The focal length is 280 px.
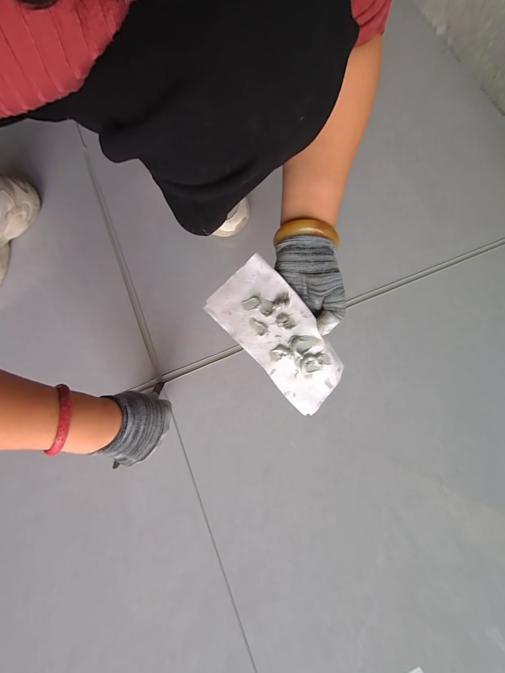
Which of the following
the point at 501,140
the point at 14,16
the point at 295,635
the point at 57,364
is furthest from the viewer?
the point at 501,140

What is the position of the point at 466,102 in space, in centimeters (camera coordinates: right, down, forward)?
(43.2, -47.3, 56.3)

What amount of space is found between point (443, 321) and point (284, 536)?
0.421 metres

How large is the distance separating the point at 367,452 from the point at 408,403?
0.102 metres

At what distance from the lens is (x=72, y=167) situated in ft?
1.800

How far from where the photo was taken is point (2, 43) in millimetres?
148

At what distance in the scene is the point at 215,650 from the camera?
371 mm

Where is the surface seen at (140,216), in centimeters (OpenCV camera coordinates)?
(-20.5, -22.0, 51.2)

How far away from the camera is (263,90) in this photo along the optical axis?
0.526 feet

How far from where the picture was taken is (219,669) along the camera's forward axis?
1.202ft

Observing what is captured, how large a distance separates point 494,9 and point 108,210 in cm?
77.9

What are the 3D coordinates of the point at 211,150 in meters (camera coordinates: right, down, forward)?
(-0.029, -0.133, 0.199)

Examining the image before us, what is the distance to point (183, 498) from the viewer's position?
41.1 cm

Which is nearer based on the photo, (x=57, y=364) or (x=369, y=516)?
(x=369, y=516)

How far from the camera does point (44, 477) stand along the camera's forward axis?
42.5 cm

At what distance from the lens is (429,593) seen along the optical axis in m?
0.387

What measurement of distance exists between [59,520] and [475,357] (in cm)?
68.5

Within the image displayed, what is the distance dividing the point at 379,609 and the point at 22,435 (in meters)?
0.488

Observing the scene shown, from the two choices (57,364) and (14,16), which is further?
(57,364)

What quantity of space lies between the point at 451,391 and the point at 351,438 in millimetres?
180

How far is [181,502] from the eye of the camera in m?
0.410

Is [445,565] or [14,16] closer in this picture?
[14,16]

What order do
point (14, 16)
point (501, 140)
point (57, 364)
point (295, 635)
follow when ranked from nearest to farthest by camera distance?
point (14, 16) → point (295, 635) → point (57, 364) → point (501, 140)
